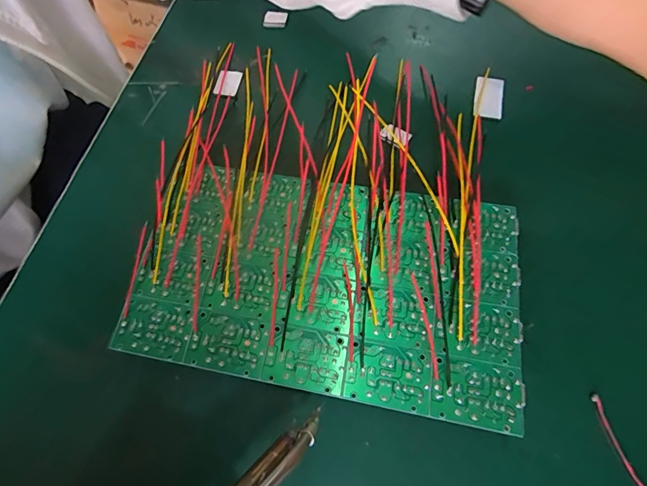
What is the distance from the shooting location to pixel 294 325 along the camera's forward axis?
0.18m

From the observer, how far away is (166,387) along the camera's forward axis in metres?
0.18

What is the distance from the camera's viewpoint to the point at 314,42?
0.28 meters

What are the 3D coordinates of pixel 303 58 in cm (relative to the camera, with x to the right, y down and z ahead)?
(-1.5, -13.0, 27.9)

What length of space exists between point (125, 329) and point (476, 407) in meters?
0.15

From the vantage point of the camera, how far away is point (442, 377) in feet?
0.55

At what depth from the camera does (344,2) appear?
0.21 m

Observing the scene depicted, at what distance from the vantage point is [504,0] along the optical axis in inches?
7.18

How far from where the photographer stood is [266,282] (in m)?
0.18

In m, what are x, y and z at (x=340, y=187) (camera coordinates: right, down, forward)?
(0.008, -0.029, 0.207)

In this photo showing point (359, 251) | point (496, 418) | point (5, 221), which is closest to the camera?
point (496, 418)

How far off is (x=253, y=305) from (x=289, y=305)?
1.7 centimetres

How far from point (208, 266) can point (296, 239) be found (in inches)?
1.77

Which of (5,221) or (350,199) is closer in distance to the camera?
(350,199)

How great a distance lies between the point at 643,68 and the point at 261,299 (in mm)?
186

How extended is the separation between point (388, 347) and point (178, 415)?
99 mm

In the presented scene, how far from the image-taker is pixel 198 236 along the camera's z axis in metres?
0.19

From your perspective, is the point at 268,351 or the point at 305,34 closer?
the point at 268,351

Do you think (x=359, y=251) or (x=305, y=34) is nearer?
(x=359, y=251)

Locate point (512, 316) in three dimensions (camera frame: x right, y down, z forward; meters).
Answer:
(0.081, 0.032, 0.180)

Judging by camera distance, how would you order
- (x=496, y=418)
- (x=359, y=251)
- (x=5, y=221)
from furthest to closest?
(x=5, y=221) > (x=359, y=251) > (x=496, y=418)

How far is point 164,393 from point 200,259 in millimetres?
64

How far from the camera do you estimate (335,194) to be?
0.20 meters
